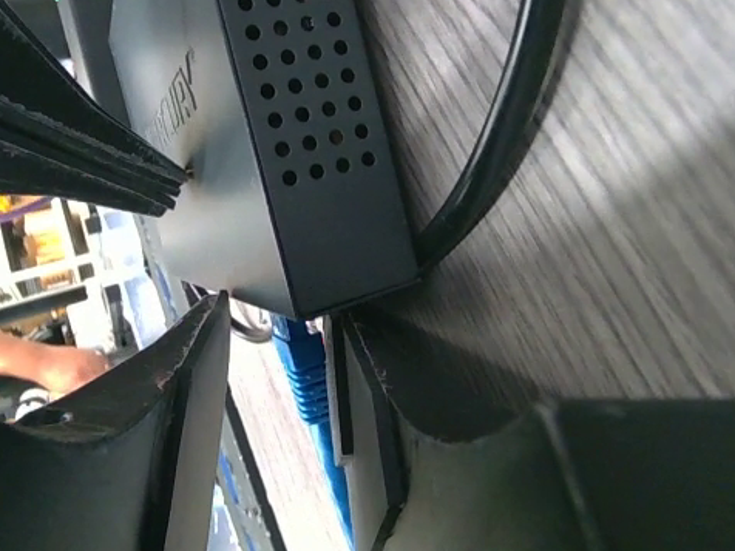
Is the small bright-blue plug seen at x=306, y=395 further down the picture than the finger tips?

Yes.

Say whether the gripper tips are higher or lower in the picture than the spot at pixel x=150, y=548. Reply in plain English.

In the picture, the gripper tips appear higher than the spot at pixel x=150, y=548.

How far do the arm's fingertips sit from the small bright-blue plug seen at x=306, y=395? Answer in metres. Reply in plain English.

Distance from the fingertips to the small bright-blue plug seen at x=306, y=395: 0.021 meters.

